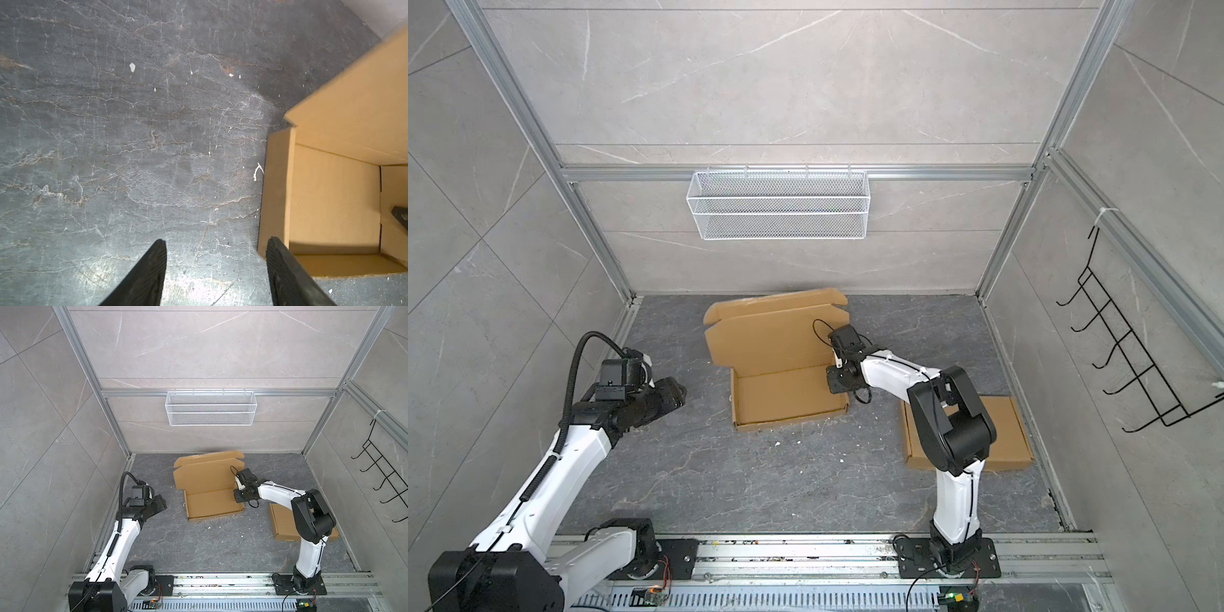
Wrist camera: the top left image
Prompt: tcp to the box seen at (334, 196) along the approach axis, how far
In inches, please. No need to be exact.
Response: About 7 inches along the axis.

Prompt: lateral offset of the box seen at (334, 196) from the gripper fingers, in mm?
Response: Probably 200 millimeters right.

